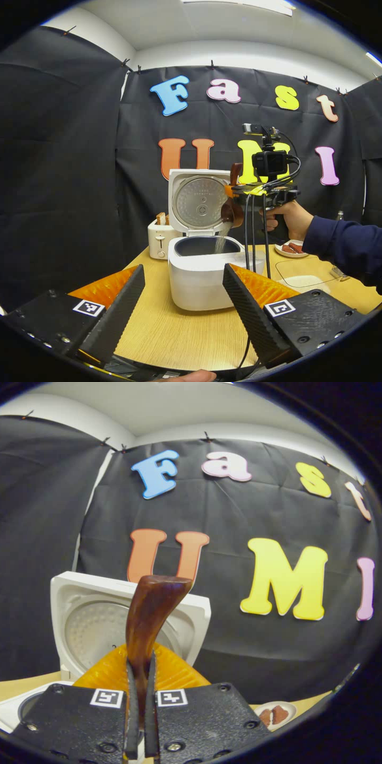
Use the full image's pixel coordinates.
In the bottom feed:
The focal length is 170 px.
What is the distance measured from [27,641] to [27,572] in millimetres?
335

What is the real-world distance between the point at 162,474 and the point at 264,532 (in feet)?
1.706

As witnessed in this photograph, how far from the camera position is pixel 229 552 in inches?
22.91

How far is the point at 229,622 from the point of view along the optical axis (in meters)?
0.535

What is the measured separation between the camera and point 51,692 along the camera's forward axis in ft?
0.128

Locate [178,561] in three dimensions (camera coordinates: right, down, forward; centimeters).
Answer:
(-4.0, -4.4, 59.1)

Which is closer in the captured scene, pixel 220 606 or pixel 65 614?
pixel 65 614

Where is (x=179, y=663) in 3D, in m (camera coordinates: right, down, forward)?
(-0.003, 0.068, 0.101)

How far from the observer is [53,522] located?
50.2 cm

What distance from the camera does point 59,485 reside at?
49.2cm

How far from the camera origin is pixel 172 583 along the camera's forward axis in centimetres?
8.8

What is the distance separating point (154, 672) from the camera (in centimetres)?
8.7

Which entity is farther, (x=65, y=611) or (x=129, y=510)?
(x=129, y=510)

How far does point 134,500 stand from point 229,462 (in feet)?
1.635

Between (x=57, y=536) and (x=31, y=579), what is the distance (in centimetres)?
23.0

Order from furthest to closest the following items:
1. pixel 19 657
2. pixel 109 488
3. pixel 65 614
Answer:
1. pixel 109 488
2. pixel 19 657
3. pixel 65 614

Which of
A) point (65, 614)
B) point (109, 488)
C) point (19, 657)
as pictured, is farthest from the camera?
point (109, 488)

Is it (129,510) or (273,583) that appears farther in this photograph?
(129,510)

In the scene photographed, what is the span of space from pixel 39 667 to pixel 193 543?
895mm

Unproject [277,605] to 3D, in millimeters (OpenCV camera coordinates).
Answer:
(311, 117, 529)

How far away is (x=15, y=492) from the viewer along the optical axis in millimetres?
317

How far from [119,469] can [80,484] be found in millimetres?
236

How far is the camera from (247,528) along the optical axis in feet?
1.937
